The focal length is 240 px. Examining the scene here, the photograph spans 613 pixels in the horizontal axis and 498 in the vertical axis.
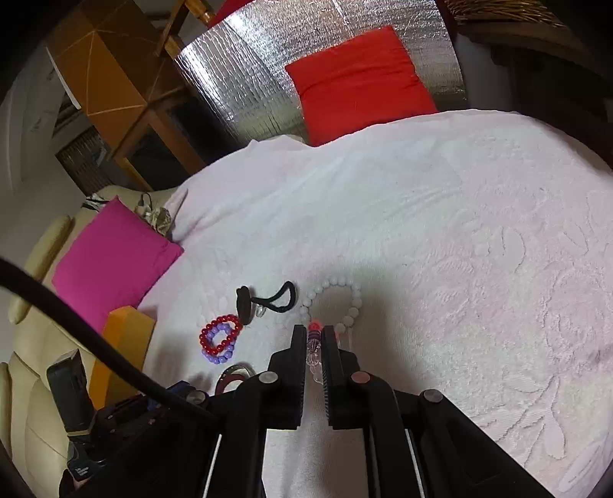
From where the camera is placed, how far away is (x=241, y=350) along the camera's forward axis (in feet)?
0.836

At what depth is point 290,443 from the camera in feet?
0.523

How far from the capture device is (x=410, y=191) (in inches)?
10.84

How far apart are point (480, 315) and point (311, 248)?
20.6cm

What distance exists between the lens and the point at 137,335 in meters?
0.333

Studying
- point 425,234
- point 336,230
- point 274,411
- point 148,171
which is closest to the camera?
point 274,411

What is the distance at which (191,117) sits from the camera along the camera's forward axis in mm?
751

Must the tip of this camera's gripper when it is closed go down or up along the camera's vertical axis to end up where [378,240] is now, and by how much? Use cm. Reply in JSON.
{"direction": "up", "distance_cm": 6.9}

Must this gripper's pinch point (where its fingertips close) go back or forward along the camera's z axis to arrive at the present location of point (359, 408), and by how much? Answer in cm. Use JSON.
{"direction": "back", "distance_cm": 6.2}

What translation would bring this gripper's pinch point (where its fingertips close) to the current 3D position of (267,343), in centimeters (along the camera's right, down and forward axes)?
(-4.7, 4.3, 11.3)

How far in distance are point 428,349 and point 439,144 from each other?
0.350m

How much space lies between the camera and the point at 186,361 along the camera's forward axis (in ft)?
0.922

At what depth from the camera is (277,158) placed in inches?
20.40

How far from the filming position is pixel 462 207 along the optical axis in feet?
0.731

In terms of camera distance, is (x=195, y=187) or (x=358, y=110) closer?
(x=358, y=110)

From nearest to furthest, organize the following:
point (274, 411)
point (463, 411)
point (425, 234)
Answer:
point (274, 411)
point (463, 411)
point (425, 234)

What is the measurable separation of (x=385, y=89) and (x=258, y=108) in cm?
52.9

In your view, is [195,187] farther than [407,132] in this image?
Yes

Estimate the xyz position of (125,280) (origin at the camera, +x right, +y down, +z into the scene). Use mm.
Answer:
(-472, 27, 465)

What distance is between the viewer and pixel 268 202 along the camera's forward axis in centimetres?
45.1

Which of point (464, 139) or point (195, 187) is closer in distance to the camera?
point (464, 139)

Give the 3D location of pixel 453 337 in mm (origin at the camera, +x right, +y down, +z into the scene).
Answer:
(113, 53, 155)

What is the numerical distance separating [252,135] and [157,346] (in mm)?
912

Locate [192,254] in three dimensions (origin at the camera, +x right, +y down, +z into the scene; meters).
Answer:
(-0.270, -0.034, 0.491)

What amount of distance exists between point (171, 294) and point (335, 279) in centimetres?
35.4

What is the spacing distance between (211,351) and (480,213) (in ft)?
1.176

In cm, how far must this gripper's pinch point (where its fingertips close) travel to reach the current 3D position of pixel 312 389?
8.6
